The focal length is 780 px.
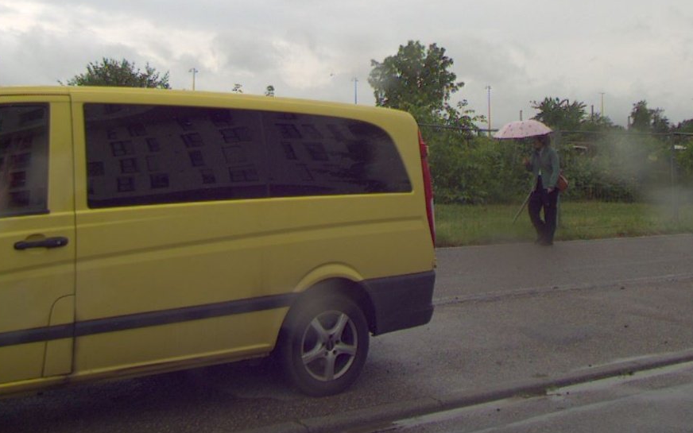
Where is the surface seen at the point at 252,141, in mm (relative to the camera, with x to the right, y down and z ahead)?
(-587, -440, 4757)

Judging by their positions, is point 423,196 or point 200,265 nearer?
point 200,265

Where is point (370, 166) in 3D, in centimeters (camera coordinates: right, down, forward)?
(15, -33, 532)

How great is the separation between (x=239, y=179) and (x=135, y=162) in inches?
26.1

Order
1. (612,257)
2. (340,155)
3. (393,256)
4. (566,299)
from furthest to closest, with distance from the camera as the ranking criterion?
(612,257)
(566,299)
(393,256)
(340,155)

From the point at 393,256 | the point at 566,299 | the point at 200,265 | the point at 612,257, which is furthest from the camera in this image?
the point at 612,257

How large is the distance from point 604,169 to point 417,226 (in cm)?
2304

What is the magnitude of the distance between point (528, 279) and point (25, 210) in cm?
674

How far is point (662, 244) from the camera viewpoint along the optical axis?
1309 centimetres

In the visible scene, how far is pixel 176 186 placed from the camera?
4462 millimetres

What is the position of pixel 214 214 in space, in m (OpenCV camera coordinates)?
(-0.78, -0.01, 4.57)

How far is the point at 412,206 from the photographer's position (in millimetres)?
5492

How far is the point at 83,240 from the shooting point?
13.6ft

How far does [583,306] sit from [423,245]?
3.28 meters

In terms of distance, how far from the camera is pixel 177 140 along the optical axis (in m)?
4.44

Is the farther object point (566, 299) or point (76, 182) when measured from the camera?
point (566, 299)

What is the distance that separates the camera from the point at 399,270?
542 cm

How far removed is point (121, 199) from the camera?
425cm

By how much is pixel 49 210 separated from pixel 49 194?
9cm

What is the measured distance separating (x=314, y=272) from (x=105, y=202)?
142 cm

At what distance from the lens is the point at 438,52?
78976 millimetres

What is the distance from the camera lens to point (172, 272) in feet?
14.5

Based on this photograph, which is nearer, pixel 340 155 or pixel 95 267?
pixel 95 267
